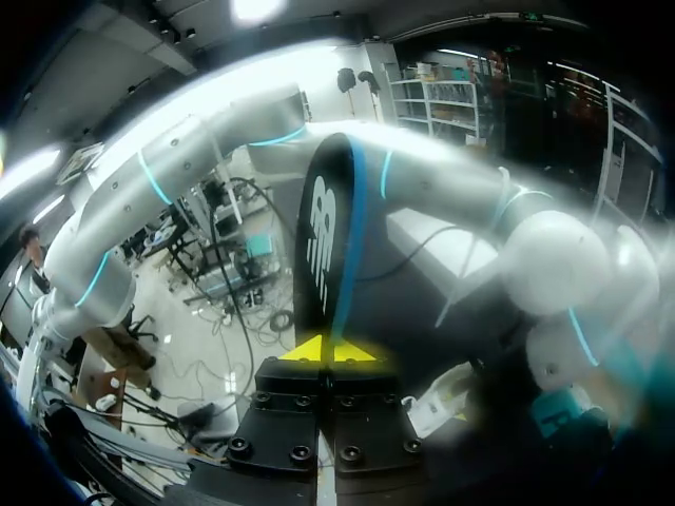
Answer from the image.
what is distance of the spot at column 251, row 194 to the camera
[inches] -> 138.6
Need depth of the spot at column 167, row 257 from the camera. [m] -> 2.110
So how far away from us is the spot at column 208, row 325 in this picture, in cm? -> 171.3
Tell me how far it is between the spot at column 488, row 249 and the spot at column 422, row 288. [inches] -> 9.3
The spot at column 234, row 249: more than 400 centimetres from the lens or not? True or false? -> false
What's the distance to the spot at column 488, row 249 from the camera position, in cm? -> 52.7
